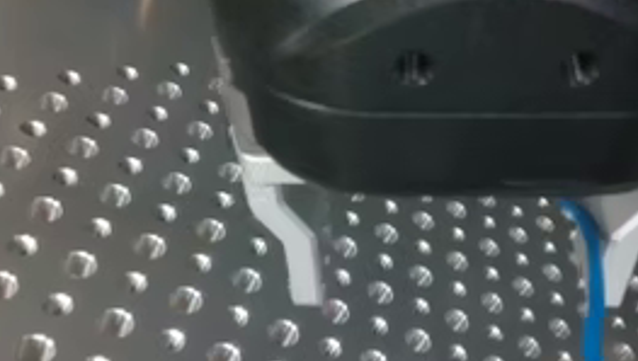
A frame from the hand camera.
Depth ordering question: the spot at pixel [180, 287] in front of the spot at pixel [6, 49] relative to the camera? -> Yep
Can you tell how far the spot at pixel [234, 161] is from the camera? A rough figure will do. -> 0.25m or so.
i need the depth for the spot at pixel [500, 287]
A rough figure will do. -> 0.26m from the camera.
